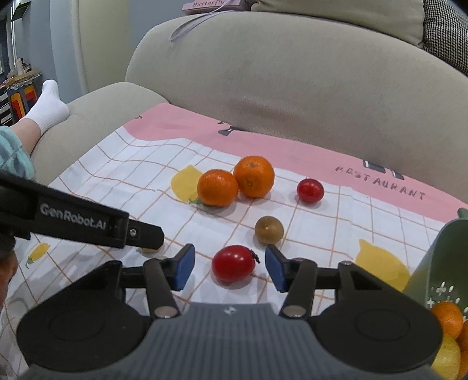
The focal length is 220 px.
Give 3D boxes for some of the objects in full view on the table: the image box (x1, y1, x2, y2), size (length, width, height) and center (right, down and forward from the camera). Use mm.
- red cherry tomato: [211, 245, 259, 283]; [32, 26, 23]; [0, 62, 168] mm

